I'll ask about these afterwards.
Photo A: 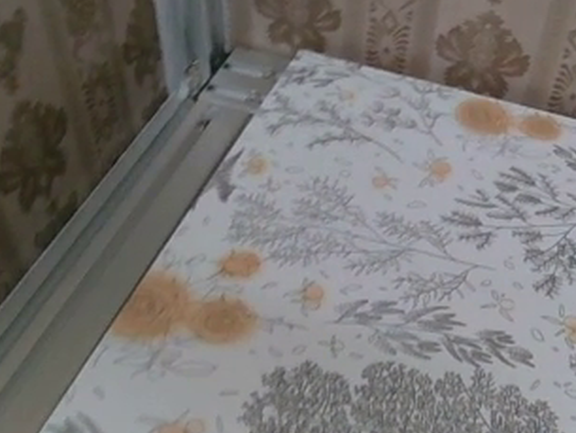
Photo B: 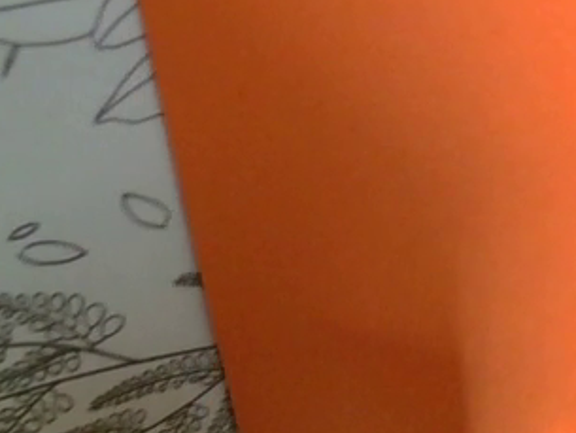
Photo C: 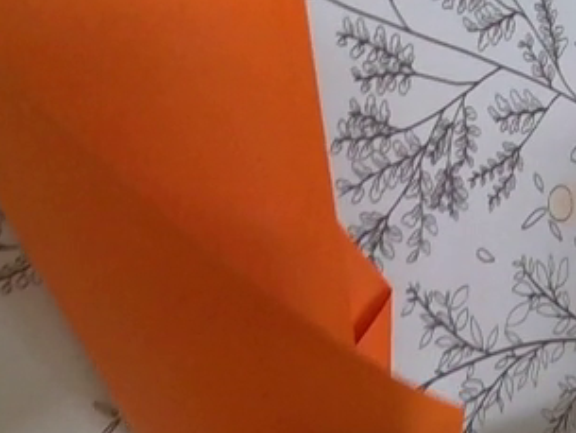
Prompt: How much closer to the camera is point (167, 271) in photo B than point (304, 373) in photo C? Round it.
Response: 2 centimeters

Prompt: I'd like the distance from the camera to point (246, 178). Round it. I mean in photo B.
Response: About 8 centimeters

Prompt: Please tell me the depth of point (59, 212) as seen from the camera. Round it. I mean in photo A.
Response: About 50 centimeters

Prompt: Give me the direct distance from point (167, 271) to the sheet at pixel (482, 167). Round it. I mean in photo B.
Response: About 4 centimeters

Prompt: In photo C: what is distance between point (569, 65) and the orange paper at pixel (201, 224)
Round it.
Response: About 11 centimeters

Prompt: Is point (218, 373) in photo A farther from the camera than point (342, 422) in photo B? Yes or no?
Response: Yes

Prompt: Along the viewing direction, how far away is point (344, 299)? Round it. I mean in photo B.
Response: About 9 centimeters

